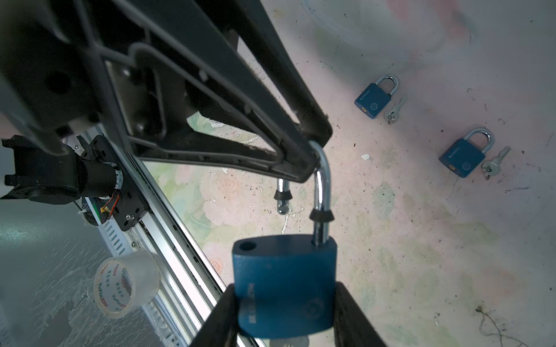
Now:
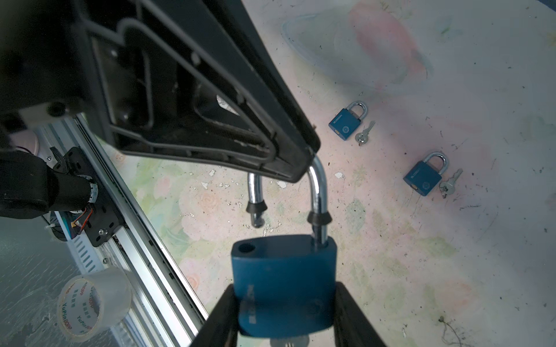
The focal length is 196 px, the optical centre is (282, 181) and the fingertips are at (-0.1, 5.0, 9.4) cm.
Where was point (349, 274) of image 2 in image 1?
[376, 261]
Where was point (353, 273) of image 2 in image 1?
[380, 260]
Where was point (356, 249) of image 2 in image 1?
[385, 235]
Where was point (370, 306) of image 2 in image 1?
[399, 294]
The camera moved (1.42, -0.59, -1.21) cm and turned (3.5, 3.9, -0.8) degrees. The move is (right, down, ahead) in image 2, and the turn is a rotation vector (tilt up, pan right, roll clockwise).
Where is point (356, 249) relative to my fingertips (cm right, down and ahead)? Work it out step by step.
Same point in image 1: (385, 235)
Lens distortion: small
Without the rotation = (385, 235) rotated by (-3.5, -3.9, 0.8) degrees = (369, 247)
Disparity in x = 369 - 356 = 13 px
Pixels from centre = 369 - 282 = 87 px
Depth = (focal length * move right - pixels from centre * move ahead) / disparity = (196 * 1.42 - 87 * (-1.21)) / 13 = (278.32 - (-105.27)) / 13 = 383.59 / 13 = 29.5 cm
Right of the camera ≈ 11.1 cm
Down from the camera ≈ 9.6 cm
Offset = (right, down, depth) - fingertips = (11.1, 9.6, 29.5) - (-0.1, 5.0, 9.4) = (11.2, 4.6, 20.1) cm
Is that point where the fingertips would close? no
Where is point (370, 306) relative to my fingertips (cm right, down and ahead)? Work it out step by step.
Same point in image 1: (399, 294)
Lens distortion: small
Without the rotation = (399, 294) rotated by (-3.5, -3.9, 0.8) degrees = (384, 307)
Disparity in x = 384 - 370 = 14 px
Pixels from centre = 384 - 282 = 102 px
Depth = (focal length * move right - pixels from centre * move ahead) / disparity = (196 * 1.42 - 102 * (-1.21)) / 14 = (278.32 - (-123.42)) / 14 = 401.74 / 14 = 28.7 cm
Right of the camera ≈ 12.8 cm
Down from the camera ≈ 17.2 cm
Offset = (right, down, depth) - fingertips = (12.8, 17.2, 28.7) - (-0.1, 5.0, 9.4) = (12.9, 12.2, 19.3) cm
Is that point where the fingertips would close? no
